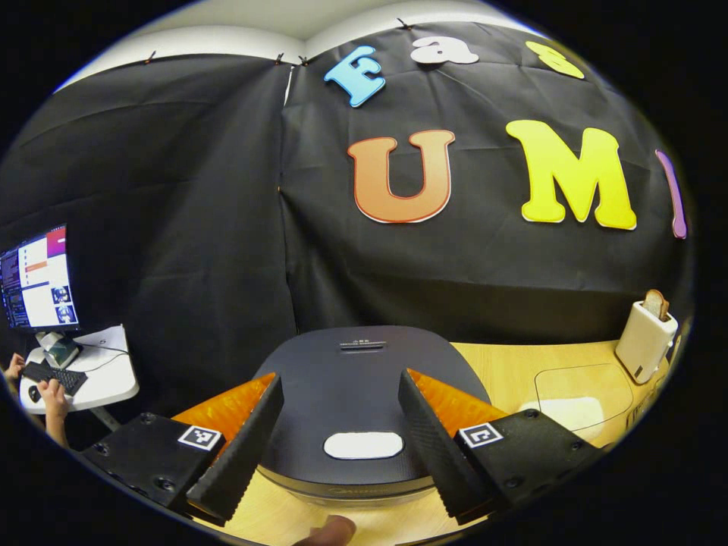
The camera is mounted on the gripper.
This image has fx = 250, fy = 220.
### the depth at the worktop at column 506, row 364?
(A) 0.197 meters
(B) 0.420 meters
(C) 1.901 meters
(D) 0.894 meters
(B)

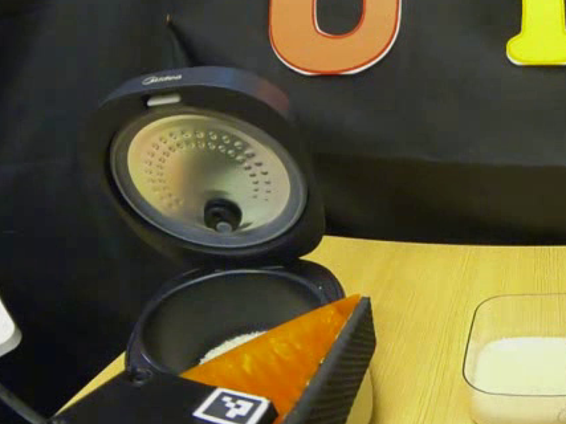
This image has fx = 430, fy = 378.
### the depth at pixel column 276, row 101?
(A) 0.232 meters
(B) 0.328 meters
(B)

